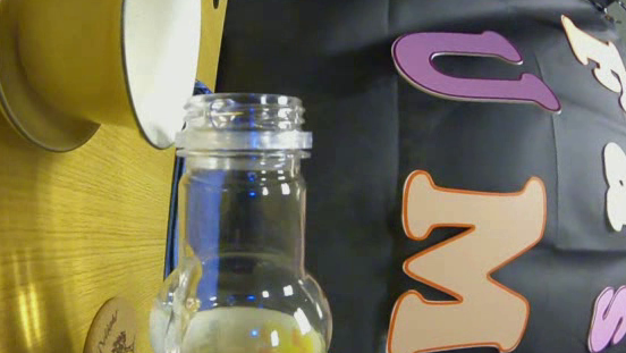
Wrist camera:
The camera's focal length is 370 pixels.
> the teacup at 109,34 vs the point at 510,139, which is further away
the point at 510,139
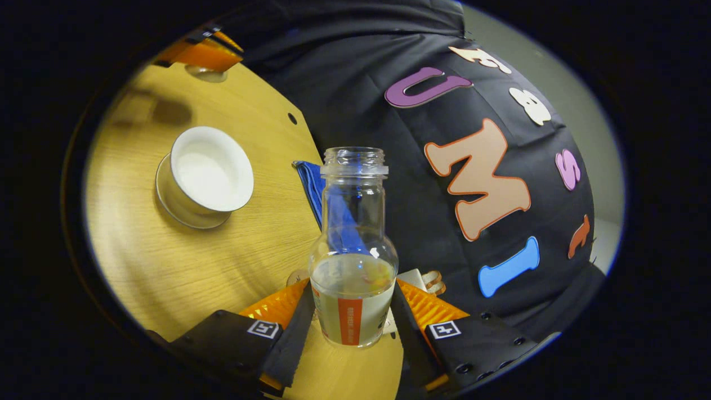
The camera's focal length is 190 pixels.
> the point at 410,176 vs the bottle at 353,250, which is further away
the point at 410,176
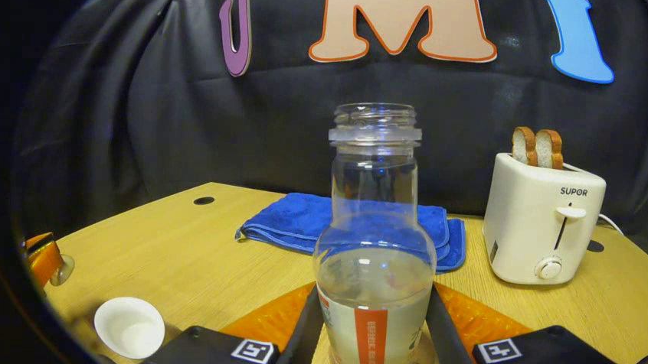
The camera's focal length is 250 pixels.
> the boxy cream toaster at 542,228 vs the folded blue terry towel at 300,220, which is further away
the folded blue terry towel
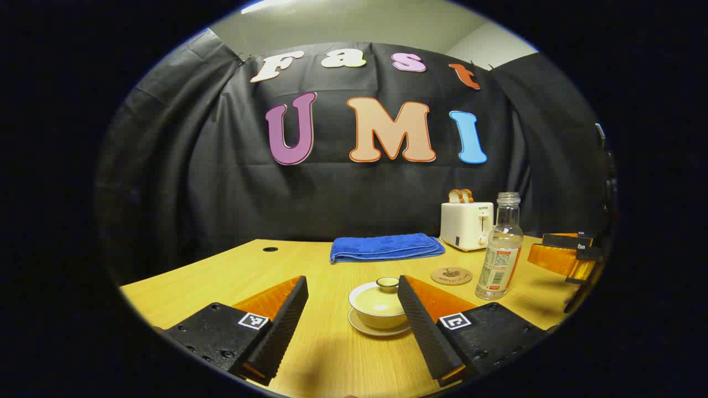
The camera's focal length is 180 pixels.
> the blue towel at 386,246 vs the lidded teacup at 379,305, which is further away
the blue towel
